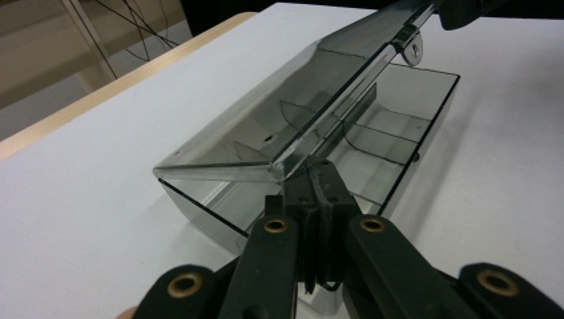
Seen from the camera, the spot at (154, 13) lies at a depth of 1.503 m.
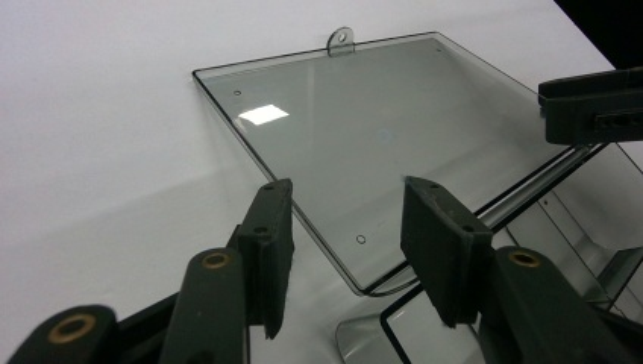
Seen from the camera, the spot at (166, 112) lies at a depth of 0.142 m.
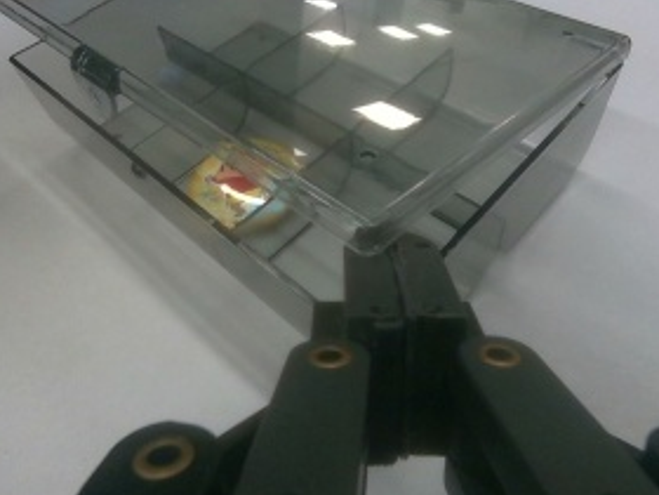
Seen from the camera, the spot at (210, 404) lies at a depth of 0.155 m.
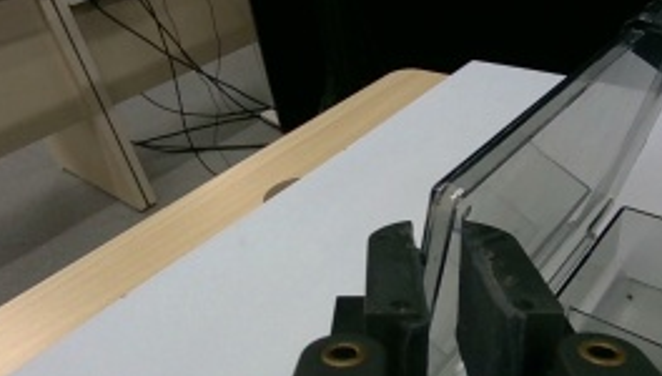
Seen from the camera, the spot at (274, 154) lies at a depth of 0.514 m.
